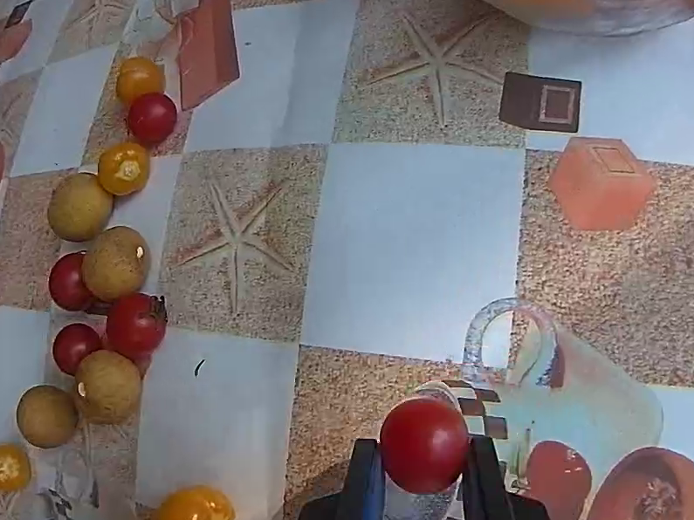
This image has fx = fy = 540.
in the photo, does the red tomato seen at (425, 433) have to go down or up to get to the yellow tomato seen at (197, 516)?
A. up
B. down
B.
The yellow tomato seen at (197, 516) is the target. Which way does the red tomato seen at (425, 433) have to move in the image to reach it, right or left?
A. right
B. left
B.
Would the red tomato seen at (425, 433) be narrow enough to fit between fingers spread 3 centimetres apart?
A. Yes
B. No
A.
